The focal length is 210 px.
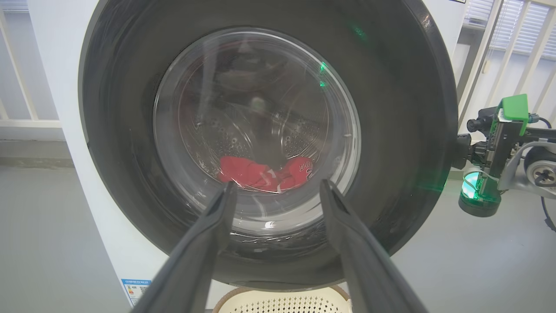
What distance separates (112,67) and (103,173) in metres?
0.16

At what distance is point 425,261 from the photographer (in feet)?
2.45

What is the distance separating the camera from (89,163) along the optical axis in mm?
339

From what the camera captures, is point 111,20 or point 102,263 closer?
point 111,20

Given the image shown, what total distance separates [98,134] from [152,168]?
3.40 inches

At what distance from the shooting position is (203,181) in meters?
0.41

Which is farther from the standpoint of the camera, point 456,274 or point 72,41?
point 456,274

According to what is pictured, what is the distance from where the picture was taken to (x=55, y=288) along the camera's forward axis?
56.9 cm

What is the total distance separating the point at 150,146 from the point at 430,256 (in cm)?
95.6

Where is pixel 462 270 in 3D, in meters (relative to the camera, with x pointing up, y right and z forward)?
(-0.359, 0.645, 0.717)

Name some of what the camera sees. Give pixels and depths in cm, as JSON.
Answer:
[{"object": "white railing", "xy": [508, 57], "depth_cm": 118.6}]

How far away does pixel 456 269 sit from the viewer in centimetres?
71.9

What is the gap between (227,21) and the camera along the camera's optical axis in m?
0.26

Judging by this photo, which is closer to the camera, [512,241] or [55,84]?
[55,84]

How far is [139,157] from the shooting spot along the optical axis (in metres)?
0.33

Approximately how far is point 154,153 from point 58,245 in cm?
75.7

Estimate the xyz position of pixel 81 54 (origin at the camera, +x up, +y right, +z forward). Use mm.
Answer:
(152, -262, 266)

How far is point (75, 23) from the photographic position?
26.1 cm
